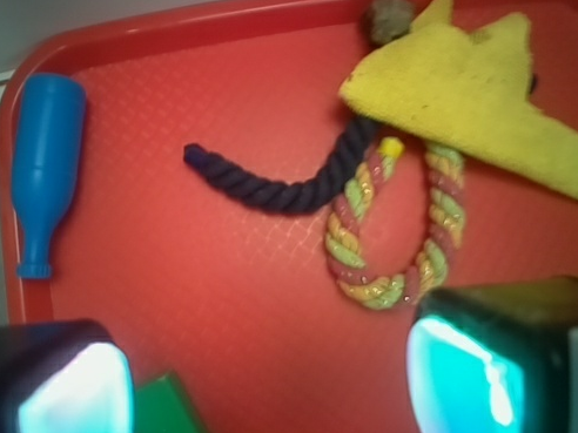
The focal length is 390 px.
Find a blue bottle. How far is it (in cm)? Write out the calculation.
Location: (52, 109)
Edges: (31, 277), (55, 76)
Apparent size = √((55 − 31)² + (277 − 76)²) = 202 px
True size ≈ 11.2 cm
Depth = focal length × true size / apparent size = 390 × 11.2 / 202 = 21.6 cm
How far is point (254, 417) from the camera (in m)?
0.208
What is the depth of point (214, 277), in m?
0.218
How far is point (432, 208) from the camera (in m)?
0.215
